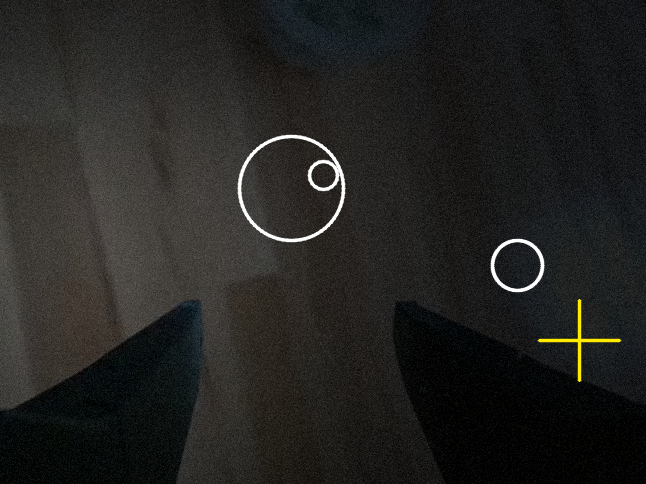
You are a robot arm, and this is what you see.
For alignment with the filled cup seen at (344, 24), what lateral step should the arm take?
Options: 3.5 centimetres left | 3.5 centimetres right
3.5 centimetres right

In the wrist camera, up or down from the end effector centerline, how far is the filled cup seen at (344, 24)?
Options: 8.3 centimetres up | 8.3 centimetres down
8.3 centimetres up

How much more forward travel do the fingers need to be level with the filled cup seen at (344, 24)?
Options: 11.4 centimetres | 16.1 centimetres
16.1 centimetres

